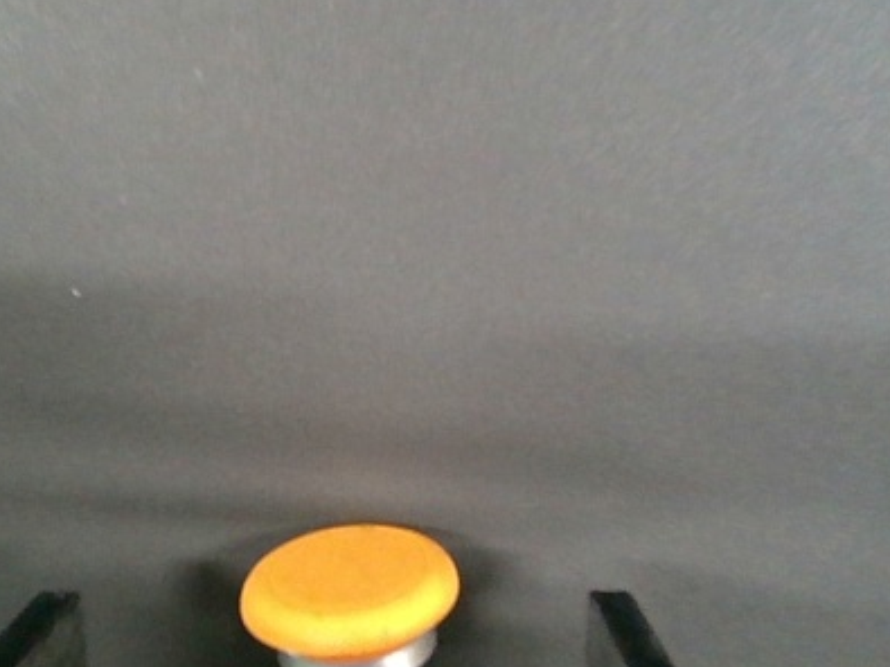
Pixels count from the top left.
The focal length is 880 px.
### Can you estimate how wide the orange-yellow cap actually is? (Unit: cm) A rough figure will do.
4 centimeters wide.

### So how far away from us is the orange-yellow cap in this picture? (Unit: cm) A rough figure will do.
The camera is 15 centimeters from the orange-yellow cap.

